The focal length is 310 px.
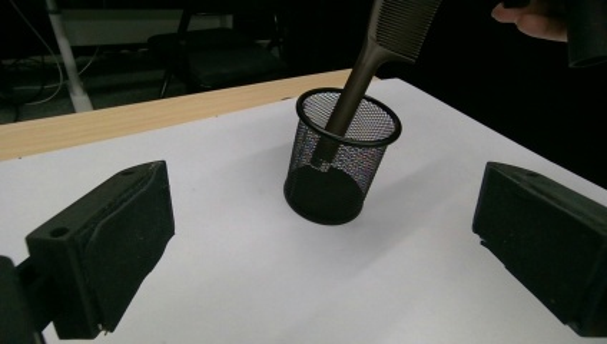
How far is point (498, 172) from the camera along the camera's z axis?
0.086 meters

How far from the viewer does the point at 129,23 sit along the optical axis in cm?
133.6

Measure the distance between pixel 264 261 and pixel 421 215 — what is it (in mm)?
174

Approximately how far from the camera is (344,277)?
10.01 inches

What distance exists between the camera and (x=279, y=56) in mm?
1290

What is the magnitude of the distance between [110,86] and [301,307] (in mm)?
1733

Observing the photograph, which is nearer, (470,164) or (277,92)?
(470,164)

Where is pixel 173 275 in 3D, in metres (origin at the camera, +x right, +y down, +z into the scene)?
(-0.096, 0.077, 0.229)

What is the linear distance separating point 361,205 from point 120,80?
1.732m

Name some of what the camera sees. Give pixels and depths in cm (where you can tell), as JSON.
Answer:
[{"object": "black mesh cup", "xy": [340, 161]}, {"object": "dark comb", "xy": [361, 73], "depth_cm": 25.8}]

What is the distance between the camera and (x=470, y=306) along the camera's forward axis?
0.835ft

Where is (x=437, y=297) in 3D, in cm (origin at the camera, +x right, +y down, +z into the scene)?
(11.0, 10.3, 25.5)

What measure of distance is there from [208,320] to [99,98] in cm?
161.7

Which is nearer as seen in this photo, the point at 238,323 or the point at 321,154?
the point at 238,323

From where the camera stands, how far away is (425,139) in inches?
17.61

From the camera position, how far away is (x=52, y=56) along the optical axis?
1.548 meters

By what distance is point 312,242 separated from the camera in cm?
27.5

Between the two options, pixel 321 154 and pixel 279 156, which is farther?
pixel 279 156
